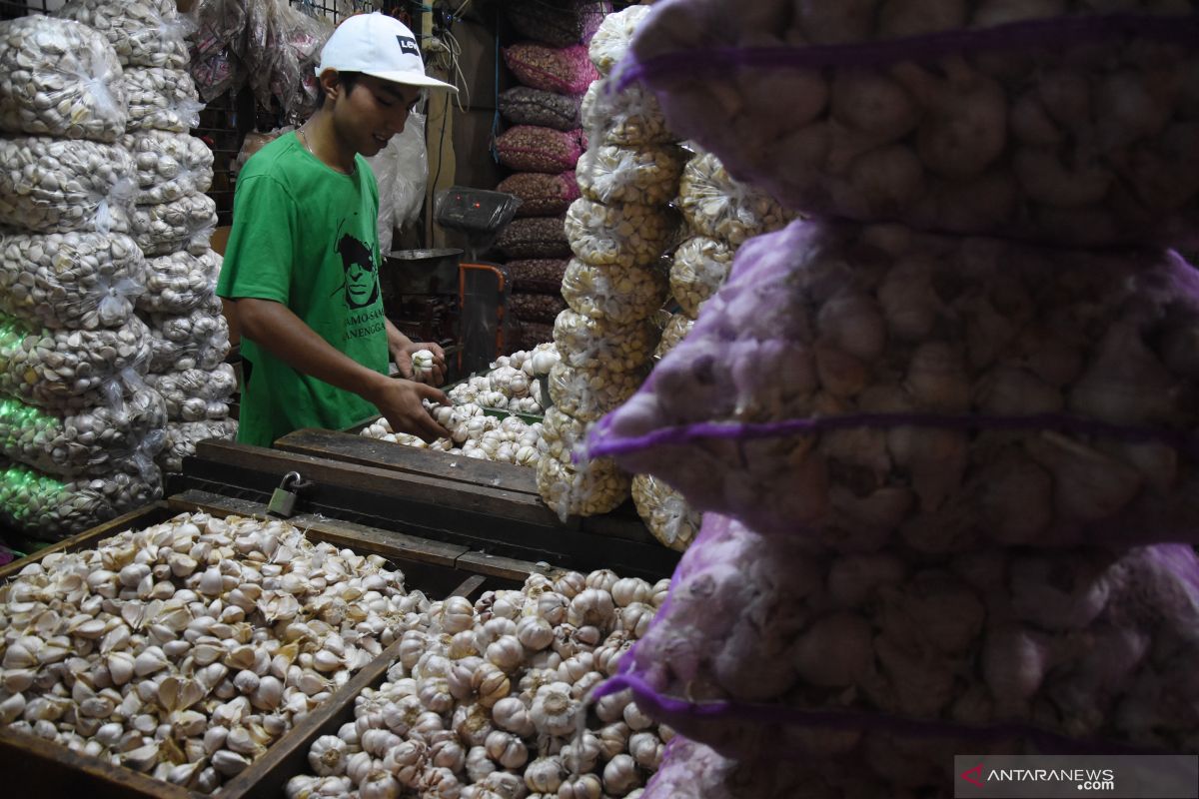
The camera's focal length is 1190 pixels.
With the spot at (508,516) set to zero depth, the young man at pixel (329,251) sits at 0.47m.
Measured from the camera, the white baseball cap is 2.24m away.
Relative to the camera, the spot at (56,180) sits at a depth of 2.25m.
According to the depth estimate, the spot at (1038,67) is 0.97m from the camera.
